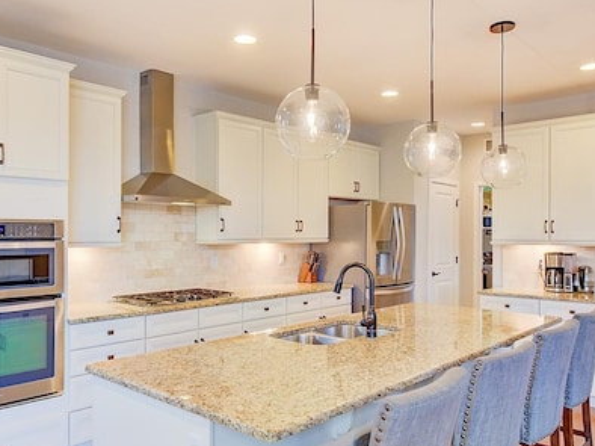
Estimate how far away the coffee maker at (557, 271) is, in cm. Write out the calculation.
Opposite edges: (559, 251), (559, 292)
Real span ≈ 36.7 cm
Span in pixels = 292 − 251 = 41 px
Focal length ≈ 540 px
Distance from the camera = focal length × real span / span in pixels = 540 × 36.7 / 41 = 483.4 cm
